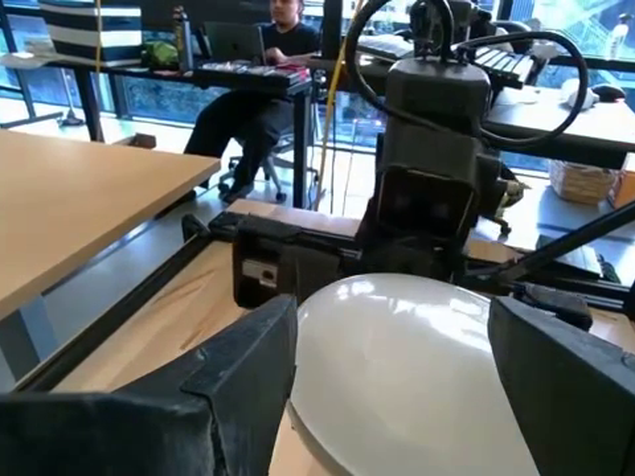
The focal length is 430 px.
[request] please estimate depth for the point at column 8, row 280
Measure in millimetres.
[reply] Estimated at 531 millimetres.
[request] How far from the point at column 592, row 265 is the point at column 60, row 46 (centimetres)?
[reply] Somewhere around 212.7 centimetres.
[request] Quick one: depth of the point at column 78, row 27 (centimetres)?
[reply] Around 178.6 centimetres.
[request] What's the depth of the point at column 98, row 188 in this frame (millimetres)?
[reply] Roughly 773 millimetres.
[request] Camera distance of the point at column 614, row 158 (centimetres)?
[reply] 79.8 centimetres.
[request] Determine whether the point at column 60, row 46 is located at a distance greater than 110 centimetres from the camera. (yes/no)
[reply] Yes.
